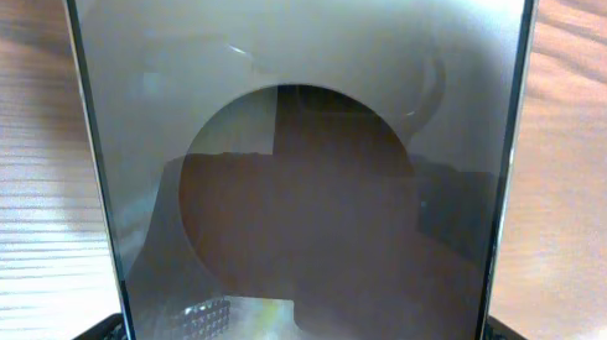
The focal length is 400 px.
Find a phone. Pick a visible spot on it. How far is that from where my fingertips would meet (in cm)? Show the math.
Where the fingertips would meet: pixel (301, 339), depth ≈ 9.5 cm
Phone: pixel (304, 97), depth ≈ 7.3 cm
Forward = object depth − fingertip depth = 7.3 − 9.5 = -2.2 cm
Right of the fingertips ≈ 0.1 cm
Down from the fingertips ≈ -5.2 cm
Distance = √(forward² + right² + down²) = √((-2.2)² + 0.1² + (-5.2)²) = 5.6 cm
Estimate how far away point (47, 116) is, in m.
0.127
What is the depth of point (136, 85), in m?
0.072
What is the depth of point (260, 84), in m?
0.072
